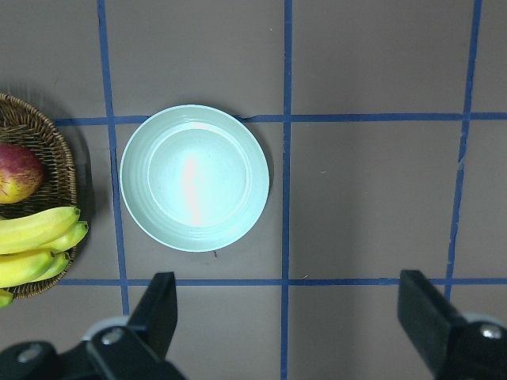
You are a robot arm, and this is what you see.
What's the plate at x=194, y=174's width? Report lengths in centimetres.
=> About 19.7 centimetres.
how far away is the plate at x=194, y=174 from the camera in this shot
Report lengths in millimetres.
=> About 507 millimetres.
